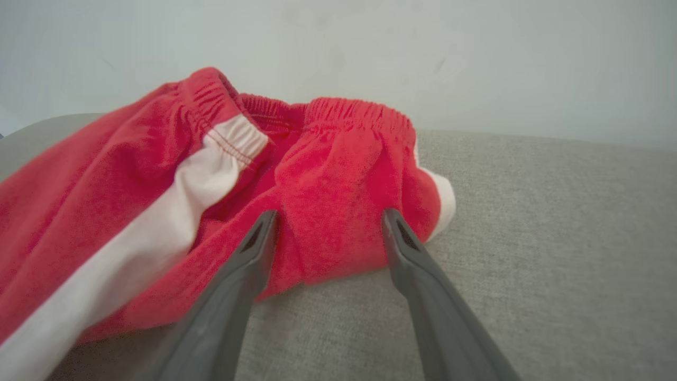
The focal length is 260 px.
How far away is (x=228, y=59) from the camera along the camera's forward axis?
33.6 cm

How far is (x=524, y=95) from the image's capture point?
0.270m

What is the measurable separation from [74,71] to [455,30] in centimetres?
60.4

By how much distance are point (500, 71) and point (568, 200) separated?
194 millimetres

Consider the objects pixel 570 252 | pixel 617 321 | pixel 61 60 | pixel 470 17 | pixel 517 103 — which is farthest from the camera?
pixel 61 60

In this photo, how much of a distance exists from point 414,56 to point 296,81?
0.147 m

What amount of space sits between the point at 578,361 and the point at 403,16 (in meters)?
0.302

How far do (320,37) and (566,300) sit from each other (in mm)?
321

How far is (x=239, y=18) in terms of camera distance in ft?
0.979

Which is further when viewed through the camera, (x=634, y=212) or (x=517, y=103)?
(x=517, y=103)

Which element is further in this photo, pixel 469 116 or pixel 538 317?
pixel 469 116

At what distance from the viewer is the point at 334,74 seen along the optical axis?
0.314 metres

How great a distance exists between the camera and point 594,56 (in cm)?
23.0

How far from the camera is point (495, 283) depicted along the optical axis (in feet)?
0.327

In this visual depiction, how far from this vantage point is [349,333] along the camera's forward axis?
3.61 inches

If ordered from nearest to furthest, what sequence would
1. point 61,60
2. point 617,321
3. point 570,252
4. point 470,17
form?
point 617,321 < point 570,252 < point 470,17 < point 61,60

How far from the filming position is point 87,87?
0.438 meters

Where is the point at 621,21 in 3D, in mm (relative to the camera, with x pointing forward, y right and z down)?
(207, 243, -166)

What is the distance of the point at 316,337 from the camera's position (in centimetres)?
9.1

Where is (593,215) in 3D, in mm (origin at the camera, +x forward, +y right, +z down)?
(124, 124, 2)

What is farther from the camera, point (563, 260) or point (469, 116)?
point (469, 116)

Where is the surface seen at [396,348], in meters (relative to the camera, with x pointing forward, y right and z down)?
(0.087, 0.019, 0.046)

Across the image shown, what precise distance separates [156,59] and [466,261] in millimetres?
476
